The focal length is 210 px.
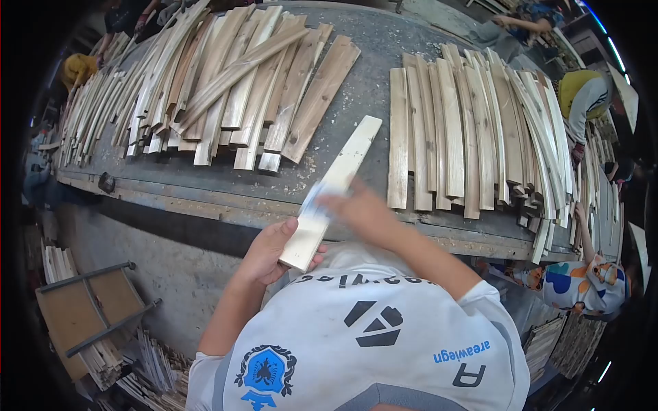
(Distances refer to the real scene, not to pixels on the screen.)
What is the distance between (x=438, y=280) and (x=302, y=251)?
0.230 meters

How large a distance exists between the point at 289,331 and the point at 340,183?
270 millimetres

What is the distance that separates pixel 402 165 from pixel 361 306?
1.336ft

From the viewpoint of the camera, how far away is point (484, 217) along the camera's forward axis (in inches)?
22.72

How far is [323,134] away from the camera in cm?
53.5

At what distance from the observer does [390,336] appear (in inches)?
7.00

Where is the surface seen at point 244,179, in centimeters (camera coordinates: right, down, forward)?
(-25.6, -10.1, 51.2)

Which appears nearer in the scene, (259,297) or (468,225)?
(259,297)

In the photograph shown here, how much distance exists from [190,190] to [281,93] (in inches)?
15.02

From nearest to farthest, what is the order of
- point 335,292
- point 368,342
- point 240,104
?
point 368,342 < point 335,292 < point 240,104

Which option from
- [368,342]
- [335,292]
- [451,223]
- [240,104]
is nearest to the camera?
[368,342]

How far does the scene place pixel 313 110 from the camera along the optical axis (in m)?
0.487

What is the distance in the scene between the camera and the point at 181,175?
50.0cm

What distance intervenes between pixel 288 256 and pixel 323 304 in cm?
11.1

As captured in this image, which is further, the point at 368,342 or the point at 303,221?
the point at 303,221

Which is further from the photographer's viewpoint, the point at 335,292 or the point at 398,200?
the point at 398,200

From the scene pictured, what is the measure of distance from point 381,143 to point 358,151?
0.146 metres

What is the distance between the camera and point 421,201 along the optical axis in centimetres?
51.7

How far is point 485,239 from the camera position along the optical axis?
575 millimetres

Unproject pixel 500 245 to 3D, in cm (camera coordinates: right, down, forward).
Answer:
(56.2, 9.8, 58.1)

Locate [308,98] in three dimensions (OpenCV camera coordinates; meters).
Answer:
(-0.089, -0.323, 0.503)

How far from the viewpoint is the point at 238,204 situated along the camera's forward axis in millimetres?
511

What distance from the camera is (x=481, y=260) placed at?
4.316ft
